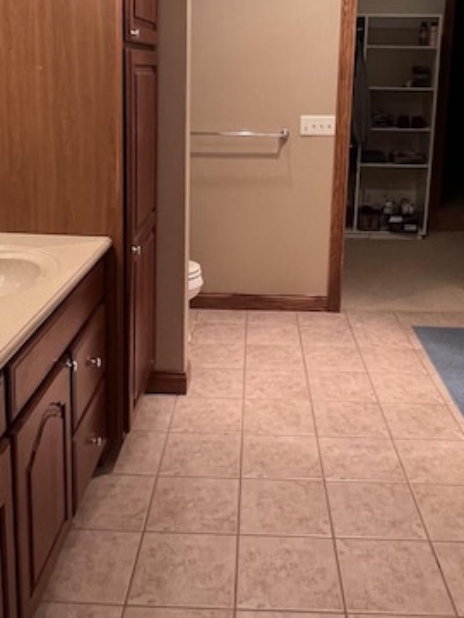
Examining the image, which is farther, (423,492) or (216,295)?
(216,295)

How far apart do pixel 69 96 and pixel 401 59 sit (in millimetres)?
4337

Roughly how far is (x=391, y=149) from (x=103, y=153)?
4320mm

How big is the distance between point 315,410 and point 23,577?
1.54m

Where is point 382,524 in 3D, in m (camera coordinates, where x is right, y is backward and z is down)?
(0.49, -2.17, 0.67)

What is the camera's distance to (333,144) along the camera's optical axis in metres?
3.48

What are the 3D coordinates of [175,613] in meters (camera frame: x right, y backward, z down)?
(-0.15, -1.84, 0.79)

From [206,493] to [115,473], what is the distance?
1.14 feet

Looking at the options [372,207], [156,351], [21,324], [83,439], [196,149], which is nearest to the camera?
[21,324]

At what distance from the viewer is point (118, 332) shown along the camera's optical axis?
221 centimetres

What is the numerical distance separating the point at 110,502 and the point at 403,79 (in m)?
4.65

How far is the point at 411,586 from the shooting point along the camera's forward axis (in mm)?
1940

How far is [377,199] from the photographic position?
19.0ft

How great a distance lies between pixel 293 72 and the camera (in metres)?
3.33

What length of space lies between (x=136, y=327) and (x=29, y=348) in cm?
94

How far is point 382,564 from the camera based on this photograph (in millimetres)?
2015

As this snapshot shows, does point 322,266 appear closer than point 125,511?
No

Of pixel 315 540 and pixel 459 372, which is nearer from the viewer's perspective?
pixel 315 540

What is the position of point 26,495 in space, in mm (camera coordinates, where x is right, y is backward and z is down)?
(-465, -1519, 404)

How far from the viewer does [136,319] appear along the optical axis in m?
2.36

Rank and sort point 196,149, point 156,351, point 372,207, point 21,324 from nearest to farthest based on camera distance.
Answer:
point 21,324
point 156,351
point 196,149
point 372,207

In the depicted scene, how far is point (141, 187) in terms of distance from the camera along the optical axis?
228cm

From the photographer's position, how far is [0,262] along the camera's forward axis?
75.0 inches
